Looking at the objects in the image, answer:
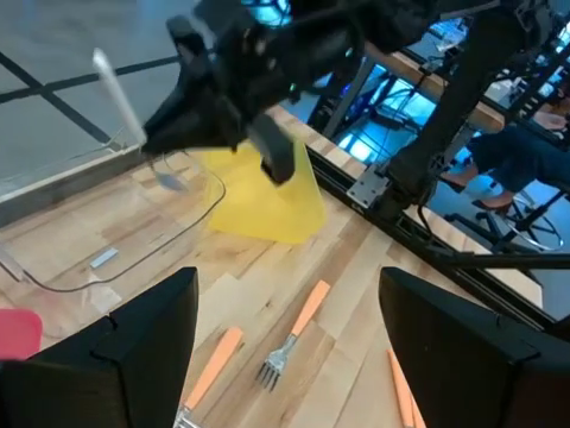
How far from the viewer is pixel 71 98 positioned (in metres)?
1.974

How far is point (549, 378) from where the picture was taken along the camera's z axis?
0.056 meters

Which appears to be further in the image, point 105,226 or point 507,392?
point 105,226

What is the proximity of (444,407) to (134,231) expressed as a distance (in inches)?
19.38

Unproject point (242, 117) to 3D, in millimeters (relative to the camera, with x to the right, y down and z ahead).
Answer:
(-34, -78, 308)

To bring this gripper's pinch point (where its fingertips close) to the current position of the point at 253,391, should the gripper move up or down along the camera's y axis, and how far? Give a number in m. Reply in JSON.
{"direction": "down", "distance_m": 0.179}

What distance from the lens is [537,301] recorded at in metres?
0.797

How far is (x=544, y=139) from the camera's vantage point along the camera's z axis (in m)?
2.020

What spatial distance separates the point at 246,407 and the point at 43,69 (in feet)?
7.644

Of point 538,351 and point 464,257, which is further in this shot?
point 464,257

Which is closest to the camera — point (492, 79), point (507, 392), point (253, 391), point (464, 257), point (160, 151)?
point (507, 392)

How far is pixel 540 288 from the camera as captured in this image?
0.857 meters

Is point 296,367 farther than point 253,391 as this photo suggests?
Yes

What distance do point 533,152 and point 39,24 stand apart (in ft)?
10.031

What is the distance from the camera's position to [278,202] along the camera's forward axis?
0.685 metres

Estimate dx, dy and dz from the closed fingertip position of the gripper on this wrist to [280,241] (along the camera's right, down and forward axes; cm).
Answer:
(-0.9, 2.4, 50.6)

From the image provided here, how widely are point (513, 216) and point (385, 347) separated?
2515mm

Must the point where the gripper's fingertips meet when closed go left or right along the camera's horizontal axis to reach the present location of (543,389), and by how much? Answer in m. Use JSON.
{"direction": "right", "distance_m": 0.035}

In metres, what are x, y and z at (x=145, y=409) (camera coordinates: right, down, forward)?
(-0.025, 0.035, 0.067)

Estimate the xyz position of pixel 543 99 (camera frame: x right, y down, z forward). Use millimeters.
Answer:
(1388, -619, 2184)

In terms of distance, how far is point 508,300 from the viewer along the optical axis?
74.5cm

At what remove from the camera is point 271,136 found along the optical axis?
283 millimetres

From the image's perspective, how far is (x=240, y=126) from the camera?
30.9 centimetres

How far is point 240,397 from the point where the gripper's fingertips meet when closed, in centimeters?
35.8

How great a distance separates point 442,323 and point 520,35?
21.05 inches

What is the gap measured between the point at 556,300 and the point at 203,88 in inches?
110.26

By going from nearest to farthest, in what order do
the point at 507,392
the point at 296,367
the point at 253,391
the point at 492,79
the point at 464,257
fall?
1. the point at 507,392
2. the point at 253,391
3. the point at 296,367
4. the point at 492,79
5. the point at 464,257
